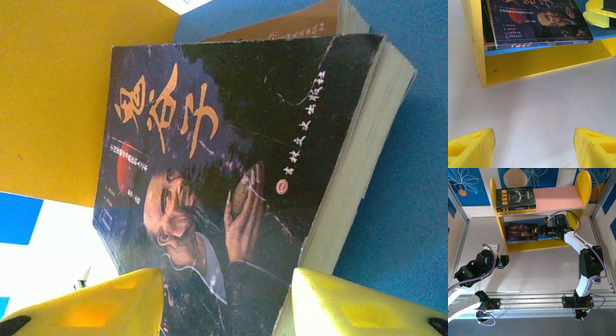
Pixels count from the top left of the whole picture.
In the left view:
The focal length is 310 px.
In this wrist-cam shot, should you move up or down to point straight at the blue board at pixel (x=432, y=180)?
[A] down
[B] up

B

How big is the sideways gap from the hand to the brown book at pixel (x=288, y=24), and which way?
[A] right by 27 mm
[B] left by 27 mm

A

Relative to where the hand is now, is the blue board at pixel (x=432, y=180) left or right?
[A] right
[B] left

A

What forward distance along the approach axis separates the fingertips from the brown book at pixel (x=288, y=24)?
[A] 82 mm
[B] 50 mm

A

